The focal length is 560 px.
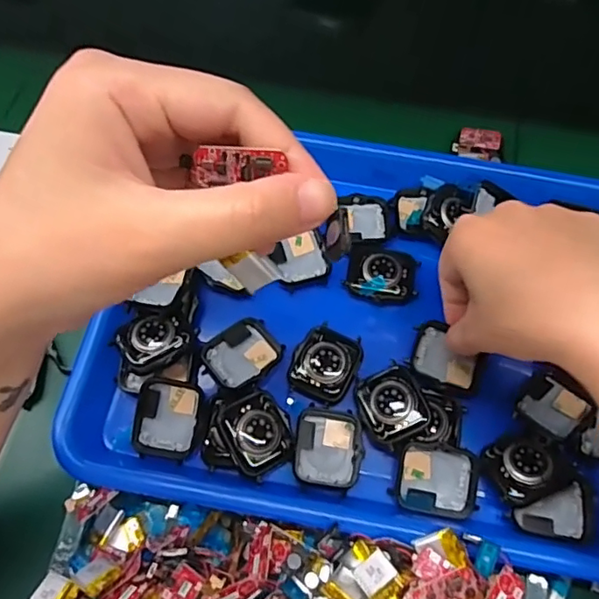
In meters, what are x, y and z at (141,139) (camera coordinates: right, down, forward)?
(-0.043, -0.044, 0.154)

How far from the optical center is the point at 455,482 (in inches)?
11.99

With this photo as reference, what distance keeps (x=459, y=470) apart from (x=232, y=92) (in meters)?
0.24

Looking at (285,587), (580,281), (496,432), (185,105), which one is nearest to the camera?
(185,105)

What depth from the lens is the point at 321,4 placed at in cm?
99.9

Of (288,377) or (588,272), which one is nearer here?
(588,272)

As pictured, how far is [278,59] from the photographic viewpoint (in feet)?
3.43

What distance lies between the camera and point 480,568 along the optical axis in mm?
262

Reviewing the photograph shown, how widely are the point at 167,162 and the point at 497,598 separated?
0.24 meters

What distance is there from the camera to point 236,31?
1.01 m

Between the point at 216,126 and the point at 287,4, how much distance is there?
0.96 m

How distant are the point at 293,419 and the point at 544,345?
14.4 centimetres

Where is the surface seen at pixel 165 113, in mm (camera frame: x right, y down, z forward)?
(-37, -51, 154)

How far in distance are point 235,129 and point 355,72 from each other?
994 millimetres

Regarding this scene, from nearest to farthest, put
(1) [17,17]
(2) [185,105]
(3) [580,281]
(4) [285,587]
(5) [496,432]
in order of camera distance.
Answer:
(2) [185,105], (3) [580,281], (4) [285,587], (5) [496,432], (1) [17,17]

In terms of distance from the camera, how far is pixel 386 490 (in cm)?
30.5

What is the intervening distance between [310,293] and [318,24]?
826mm

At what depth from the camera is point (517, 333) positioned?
24.3 centimetres

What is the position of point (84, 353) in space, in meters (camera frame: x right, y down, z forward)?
(-0.122, 0.030, 0.316)

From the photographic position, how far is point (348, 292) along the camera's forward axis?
0.35 meters

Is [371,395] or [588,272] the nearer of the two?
[588,272]

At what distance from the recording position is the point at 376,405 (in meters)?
0.32

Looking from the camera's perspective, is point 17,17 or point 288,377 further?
point 17,17
